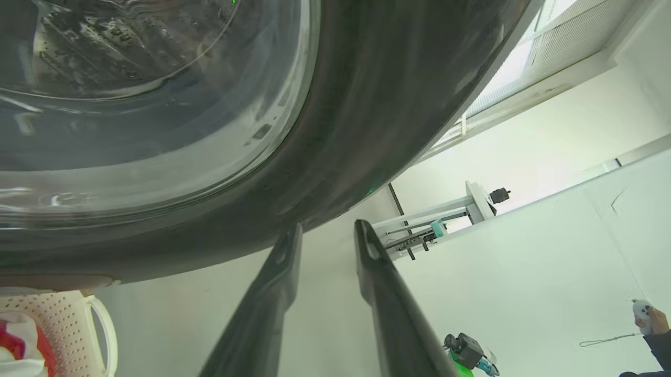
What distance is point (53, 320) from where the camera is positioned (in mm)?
308

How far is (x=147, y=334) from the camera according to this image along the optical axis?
46.9cm

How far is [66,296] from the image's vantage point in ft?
1.001

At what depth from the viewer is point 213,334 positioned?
1.913 ft

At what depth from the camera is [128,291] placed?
47.0 centimetres

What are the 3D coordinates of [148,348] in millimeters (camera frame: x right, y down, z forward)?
(-346, 309, 460)

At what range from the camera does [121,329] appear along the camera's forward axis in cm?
43.6

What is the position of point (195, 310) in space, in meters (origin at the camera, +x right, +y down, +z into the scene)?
(-0.313, 0.288, 0.567)

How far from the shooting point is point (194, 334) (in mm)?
542

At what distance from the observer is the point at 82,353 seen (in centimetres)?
29.8
